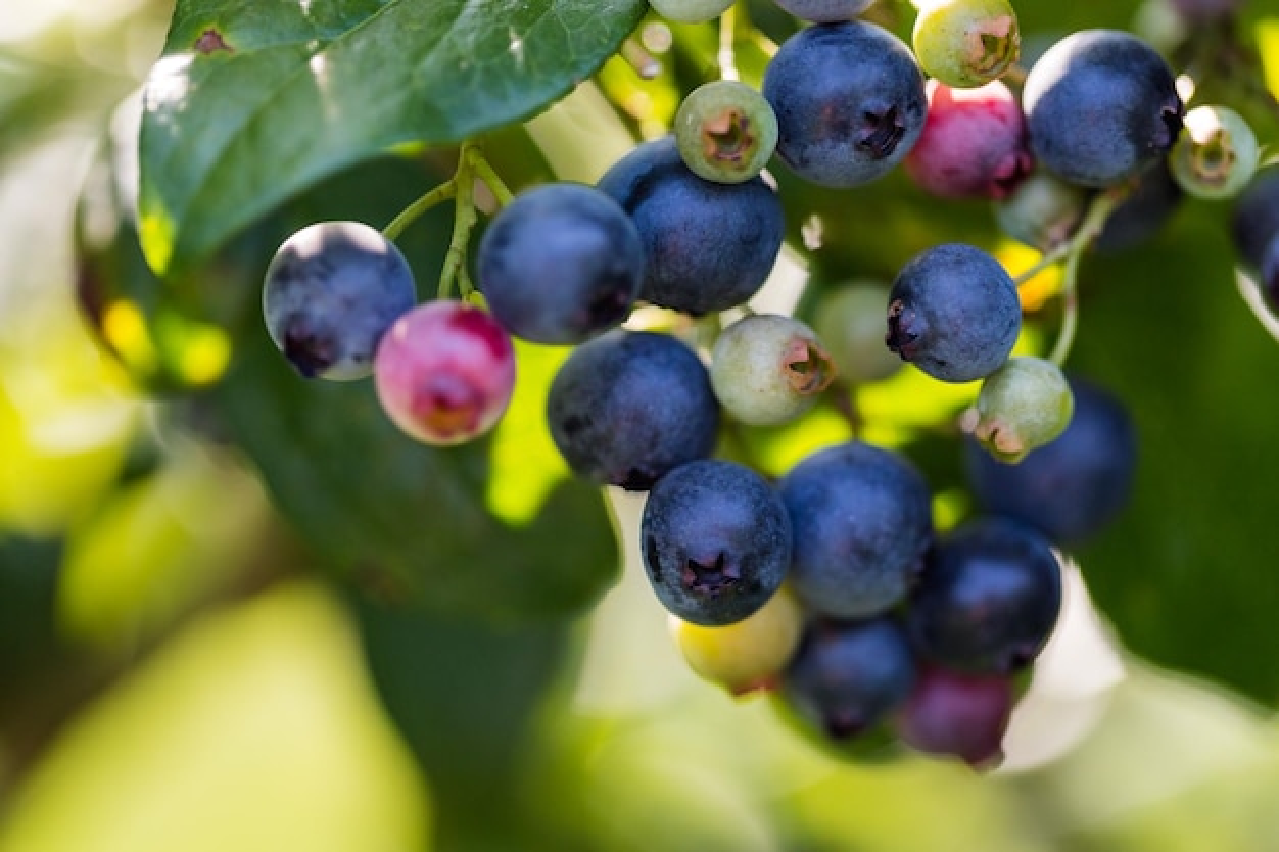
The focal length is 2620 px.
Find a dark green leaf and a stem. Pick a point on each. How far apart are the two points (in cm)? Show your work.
Dark green leaf: pixel (409, 503), depth ≈ 27.0 cm
Stem: pixel (1073, 272), depth ≈ 22.7 cm
Gap across the image ≈ 6.5 cm
Depth gap = 27.0 − 22.7 = 4.3 cm
Distance = √(gap across the image² + depth gap²) = √(6.5² + 4.3²) = 7.8 cm
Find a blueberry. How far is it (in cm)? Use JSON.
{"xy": [695, 229], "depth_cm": 20.7}
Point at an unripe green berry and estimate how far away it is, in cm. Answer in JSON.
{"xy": [744, 644], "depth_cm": 23.2}
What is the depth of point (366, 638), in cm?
32.0
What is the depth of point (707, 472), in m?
0.214
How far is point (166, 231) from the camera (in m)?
0.194
